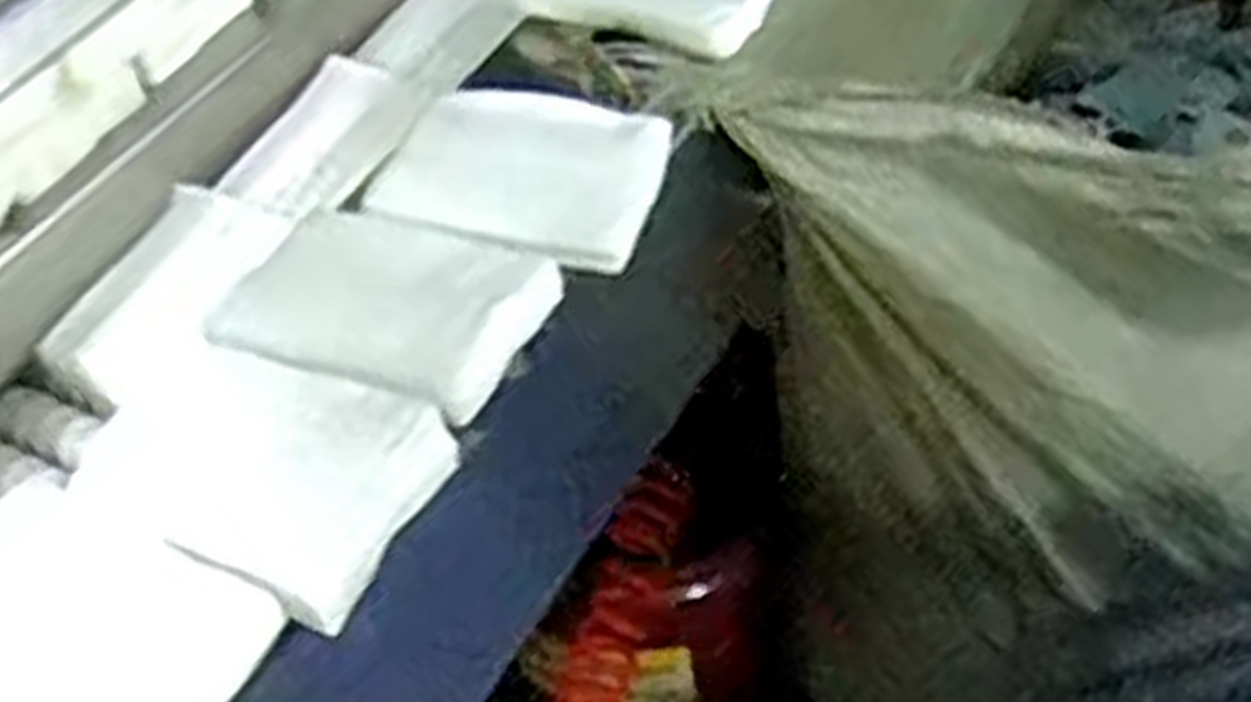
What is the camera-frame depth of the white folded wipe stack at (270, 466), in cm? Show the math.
Edge pixels: (164, 351), (419, 511)
Physical size parallel to the image plane ~ 9.2 cm
Size in the image = sqrt((419 - 164)**2 + (511 - 351)**2) = 301 px
Focal length ~ 1560 px
Depth = focal length * physical size / size in the image = 1560 * 9.2 / 301 = 47.7 cm
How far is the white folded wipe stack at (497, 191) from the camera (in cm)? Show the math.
Edge pixels: (409, 132), (657, 201)
Physical size parallel to the image plane ~ 9.4 cm
Size in the image = sqrt((657 - 409)**2 + (201 - 132)**2) = 257 px
Depth = focal length * physical size / size in the image = 1560 * 9.4 / 257 = 57.1 cm
